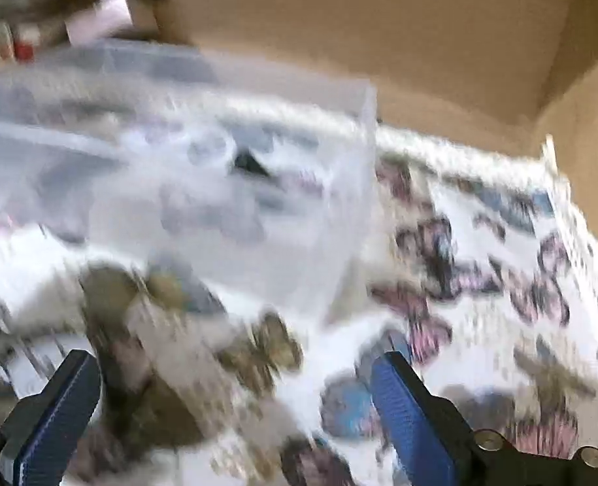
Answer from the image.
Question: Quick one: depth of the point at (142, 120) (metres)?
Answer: 0.331 metres

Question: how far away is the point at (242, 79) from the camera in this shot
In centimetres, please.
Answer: 29.4 centimetres

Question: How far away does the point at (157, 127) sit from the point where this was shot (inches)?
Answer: 12.8 inches

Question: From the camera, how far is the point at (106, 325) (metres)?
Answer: 0.178 metres

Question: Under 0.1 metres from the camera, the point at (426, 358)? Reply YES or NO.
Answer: NO

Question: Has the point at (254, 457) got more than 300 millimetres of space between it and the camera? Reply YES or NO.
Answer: NO

